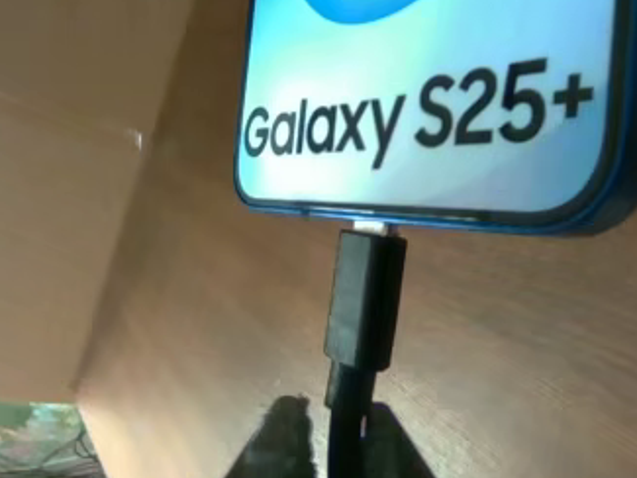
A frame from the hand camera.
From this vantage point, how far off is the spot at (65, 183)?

859 mm

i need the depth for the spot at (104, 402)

824 mm

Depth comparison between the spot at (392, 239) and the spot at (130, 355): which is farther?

The spot at (130, 355)

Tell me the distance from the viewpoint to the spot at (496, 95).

70 mm

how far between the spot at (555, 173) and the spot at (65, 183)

876 mm

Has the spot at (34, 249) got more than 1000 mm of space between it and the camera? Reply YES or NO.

NO

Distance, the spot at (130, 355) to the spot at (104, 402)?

84 mm

